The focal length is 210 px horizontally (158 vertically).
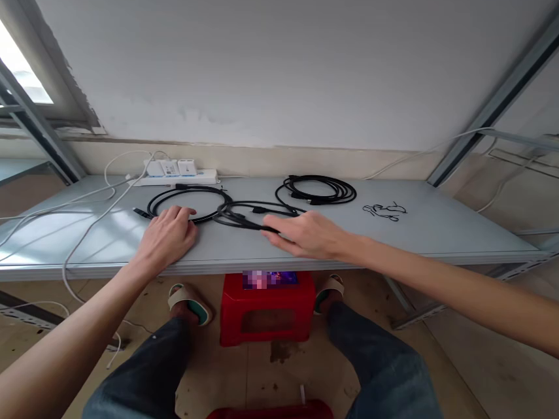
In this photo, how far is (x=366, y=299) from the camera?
109.6 centimetres

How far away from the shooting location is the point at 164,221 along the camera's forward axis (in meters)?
0.36

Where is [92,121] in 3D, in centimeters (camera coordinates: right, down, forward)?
(-47.6, -29.7, 51.8)

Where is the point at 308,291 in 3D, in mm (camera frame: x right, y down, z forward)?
(91, 335, 653)

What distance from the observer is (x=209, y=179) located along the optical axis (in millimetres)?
589

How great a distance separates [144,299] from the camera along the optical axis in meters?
1.02

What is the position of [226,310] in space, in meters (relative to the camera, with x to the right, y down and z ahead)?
(-0.160, 0.401, 0.640)

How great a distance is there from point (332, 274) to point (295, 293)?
1.534ft

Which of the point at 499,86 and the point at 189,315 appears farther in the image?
the point at 189,315

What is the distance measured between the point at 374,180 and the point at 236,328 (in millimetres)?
808

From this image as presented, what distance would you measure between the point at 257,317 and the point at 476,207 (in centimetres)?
103.8

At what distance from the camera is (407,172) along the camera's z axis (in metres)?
0.70

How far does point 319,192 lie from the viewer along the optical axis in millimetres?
570

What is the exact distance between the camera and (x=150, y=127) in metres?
0.53

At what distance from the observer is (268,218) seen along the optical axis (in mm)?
269

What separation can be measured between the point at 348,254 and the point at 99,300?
31.5cm

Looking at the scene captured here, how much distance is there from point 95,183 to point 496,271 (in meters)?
1.14

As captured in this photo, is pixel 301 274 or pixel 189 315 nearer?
pixel 301 274

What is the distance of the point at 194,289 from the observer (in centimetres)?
100.7

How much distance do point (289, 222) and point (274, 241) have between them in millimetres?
42
